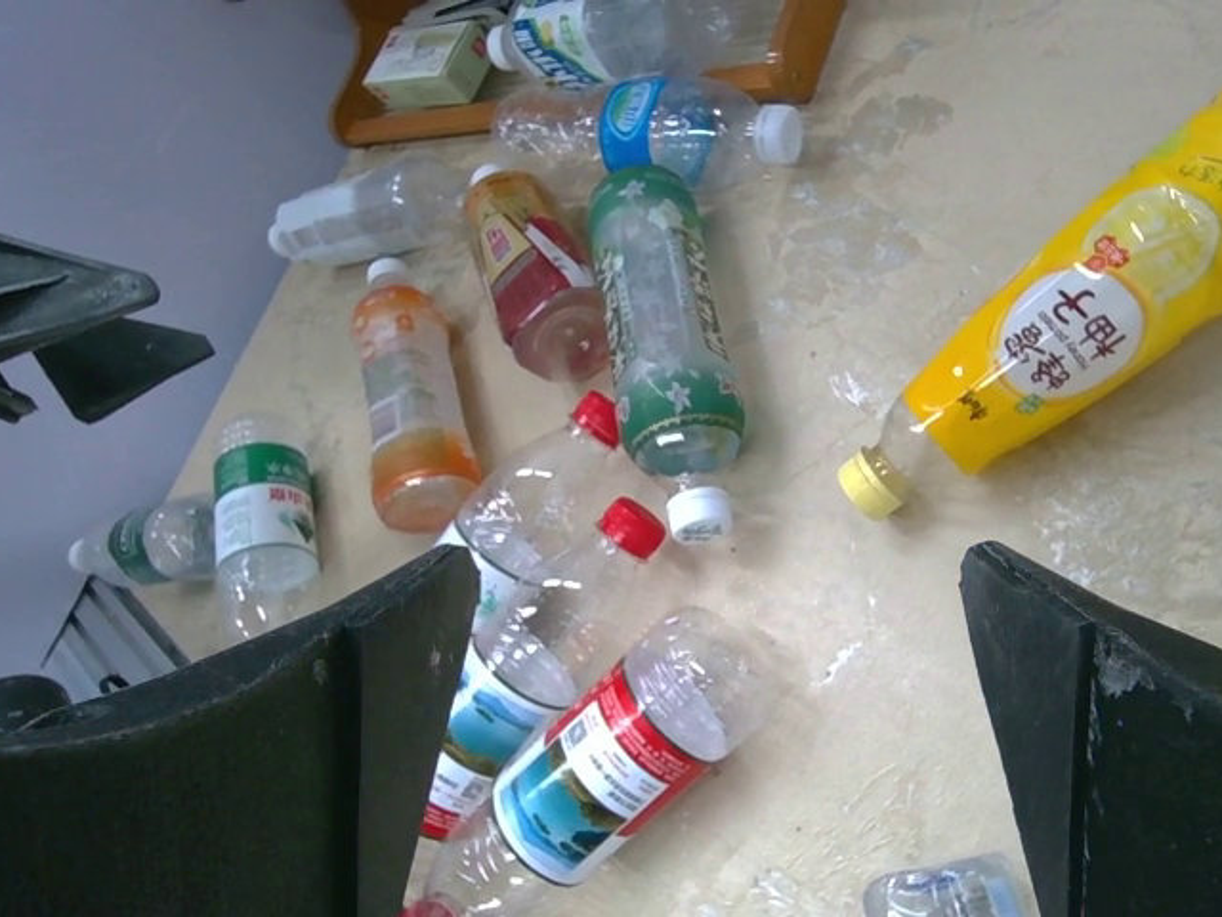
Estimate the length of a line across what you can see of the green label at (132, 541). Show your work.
Actual span ~ 5.4 cm
Opposite edges: (128, 516), (141, 584)
Span in the image = sqrt((141 - 128)**2 + (584 - 516)**2) = 69 px
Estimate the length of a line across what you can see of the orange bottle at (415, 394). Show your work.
Actual span ~ 5.6 cm
Opposite edges: (366, 400), (457, 389)
Span in the image = sqrt((457 - 366)**2 + (400 - 389)**2) = 92 px
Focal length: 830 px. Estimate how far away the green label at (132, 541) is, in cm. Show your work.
Distance from the camera = focal length * actual span / span in the image = 830 * 5.4 / 69 = 65.0 cm
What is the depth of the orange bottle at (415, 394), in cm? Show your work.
Distance from the camera = focal length * actual span / span in the image = 830 * 5.6 / 92 = 50.5 cm
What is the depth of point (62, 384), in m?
0.441
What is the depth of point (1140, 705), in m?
0.086
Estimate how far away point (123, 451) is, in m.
0.739
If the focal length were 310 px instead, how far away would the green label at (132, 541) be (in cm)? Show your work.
Distance from the camera = focal length * actual span / span in the image = 310 * 5.4 / 69 = 24.3 cm
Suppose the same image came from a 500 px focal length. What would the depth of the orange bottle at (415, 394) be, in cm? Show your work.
Distance from the camera = focal length * actual span / span in the image = 500 * 5.6 / 92 = 30.4 cm
